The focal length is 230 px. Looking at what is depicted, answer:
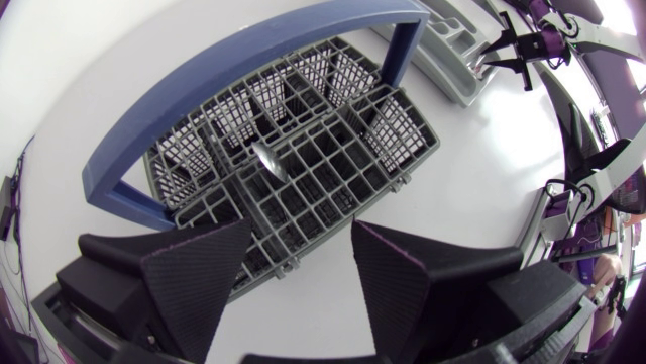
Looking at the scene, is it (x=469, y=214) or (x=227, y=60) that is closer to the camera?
(x=227, y=60)

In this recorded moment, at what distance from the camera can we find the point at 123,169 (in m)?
0.066

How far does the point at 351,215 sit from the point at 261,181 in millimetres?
66

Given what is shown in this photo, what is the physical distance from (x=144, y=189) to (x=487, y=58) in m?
0.654

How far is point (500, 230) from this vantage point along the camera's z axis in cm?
27.1

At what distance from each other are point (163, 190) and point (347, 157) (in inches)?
5.66

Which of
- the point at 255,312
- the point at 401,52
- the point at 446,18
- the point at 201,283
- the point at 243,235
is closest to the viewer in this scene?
the point at 201,283

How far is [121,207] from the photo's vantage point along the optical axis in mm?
83

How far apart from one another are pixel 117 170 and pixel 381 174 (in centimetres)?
15.8

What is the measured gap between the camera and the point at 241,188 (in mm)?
151

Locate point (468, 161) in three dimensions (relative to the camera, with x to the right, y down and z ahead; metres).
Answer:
(0.248, -0.006, 0.305)

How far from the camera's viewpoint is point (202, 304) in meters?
0.063

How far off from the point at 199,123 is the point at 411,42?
17.3 centimetres

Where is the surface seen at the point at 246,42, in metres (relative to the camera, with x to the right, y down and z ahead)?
(-0.023, -0.042, 0.069)

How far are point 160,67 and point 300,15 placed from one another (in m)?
0.398

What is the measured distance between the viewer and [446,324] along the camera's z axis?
1.47 inches

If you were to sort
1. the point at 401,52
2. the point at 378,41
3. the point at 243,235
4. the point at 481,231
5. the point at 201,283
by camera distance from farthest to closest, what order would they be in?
the point at 378,41 → the point at 481,231 → the point at 401,52 → the point at 243,235 → the point at 201,283

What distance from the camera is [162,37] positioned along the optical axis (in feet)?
1.174

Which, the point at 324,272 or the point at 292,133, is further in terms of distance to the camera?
the point at 324,272

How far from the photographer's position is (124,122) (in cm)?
6.1

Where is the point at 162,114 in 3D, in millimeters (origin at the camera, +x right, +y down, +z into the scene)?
(-50, -16, 62)

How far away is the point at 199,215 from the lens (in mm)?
142

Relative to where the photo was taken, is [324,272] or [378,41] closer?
[324,272]
